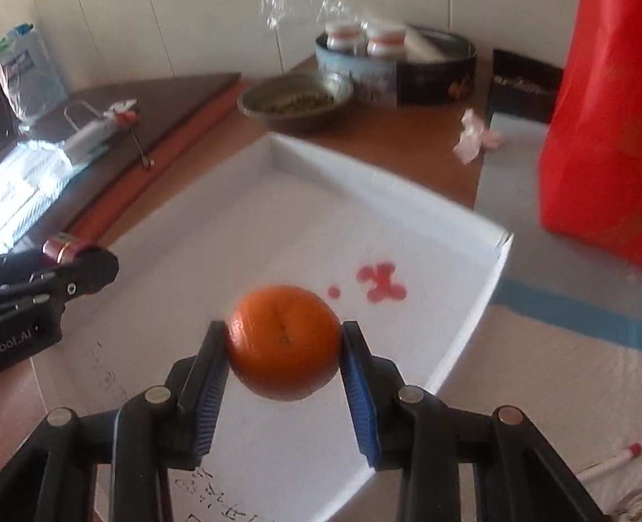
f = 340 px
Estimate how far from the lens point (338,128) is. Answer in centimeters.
around 40 cm
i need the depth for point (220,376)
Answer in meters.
around 0.10 m
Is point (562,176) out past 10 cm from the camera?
yep
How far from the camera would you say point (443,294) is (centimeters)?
around 24 cm
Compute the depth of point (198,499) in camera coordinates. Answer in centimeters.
around 16 cm
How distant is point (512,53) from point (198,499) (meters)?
around 0.67 m
